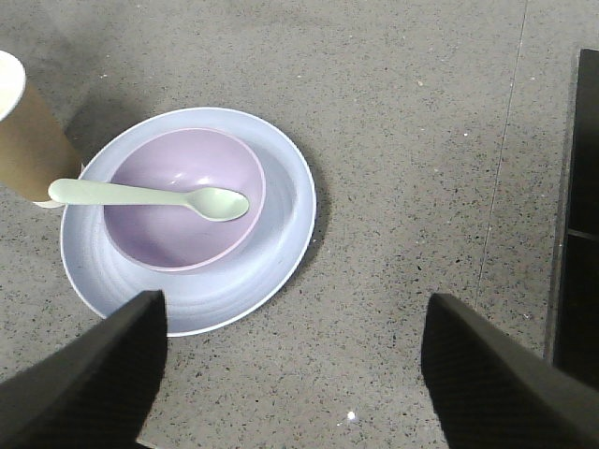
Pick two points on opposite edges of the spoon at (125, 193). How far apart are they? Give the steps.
True size ≈ 15.4 cm
Edges: (50, 185), (248, 208)
Size in pixels = √((248 - 50)² + (208 - 185)²) = 199 px
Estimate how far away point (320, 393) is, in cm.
34.7
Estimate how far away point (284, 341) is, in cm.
36.7
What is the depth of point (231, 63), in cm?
52.1
